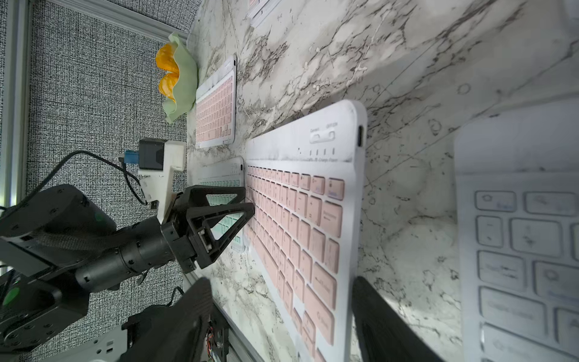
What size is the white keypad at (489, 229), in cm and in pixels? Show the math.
Real size ≈ 1.4 cm
Edges: (489, 216), (490, 245)
Size in the image = √((490 - 489)² + (245 - 216)²) = 29 px
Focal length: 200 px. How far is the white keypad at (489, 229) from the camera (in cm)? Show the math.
Depth = focal length · real size / size in the image = 200 · 1.4 / 29 = 9.7 cm
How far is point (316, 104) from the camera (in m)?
0.21
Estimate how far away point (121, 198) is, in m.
0.64
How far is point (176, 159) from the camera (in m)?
0.22
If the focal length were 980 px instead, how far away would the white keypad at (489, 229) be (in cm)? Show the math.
Depth = focal length · real size / size in the image = 980 · 1.4 / 29 = 47.3 cm
